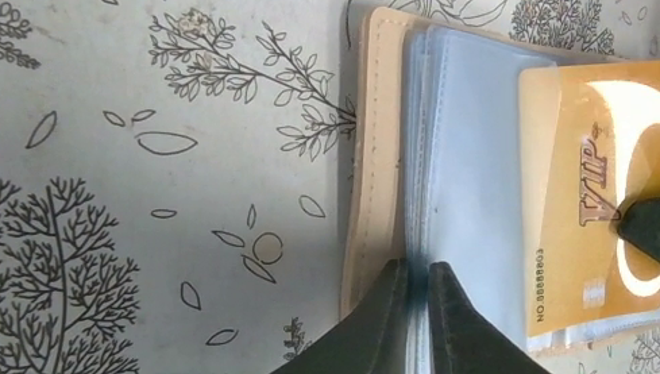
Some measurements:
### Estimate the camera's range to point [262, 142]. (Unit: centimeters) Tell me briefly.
Around 13.2 centimeters.

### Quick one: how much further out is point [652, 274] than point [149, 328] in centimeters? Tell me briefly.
6.2 centimeters farther.

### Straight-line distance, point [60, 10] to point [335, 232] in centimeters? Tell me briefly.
About 7.2 centimeters apart.

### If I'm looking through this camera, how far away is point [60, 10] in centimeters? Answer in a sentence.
It's about 10.9 centimeters away.

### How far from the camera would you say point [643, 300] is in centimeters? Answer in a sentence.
It's 18.4 centimeters away.

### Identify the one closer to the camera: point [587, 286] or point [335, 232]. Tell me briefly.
Point [335, 232], I think.

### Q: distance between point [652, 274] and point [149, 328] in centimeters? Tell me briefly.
roughly 15.9 centimeters

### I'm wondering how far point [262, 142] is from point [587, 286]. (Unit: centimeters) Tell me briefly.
Straight line: 11.3 centimeters.

